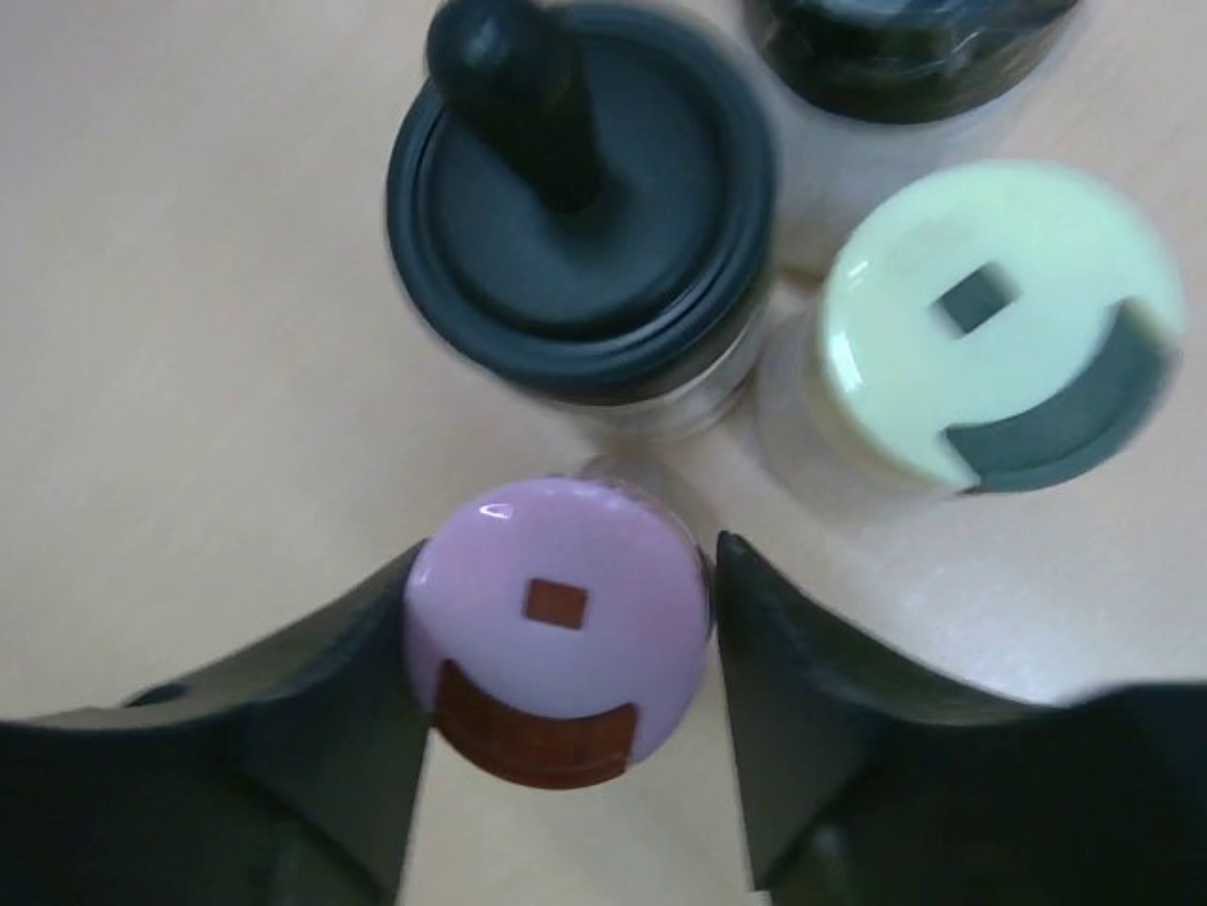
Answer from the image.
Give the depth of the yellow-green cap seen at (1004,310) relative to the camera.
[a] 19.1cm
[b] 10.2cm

b

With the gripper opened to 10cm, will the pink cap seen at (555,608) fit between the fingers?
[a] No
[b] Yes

b

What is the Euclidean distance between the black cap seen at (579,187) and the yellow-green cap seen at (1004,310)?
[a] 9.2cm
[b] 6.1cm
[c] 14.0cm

b

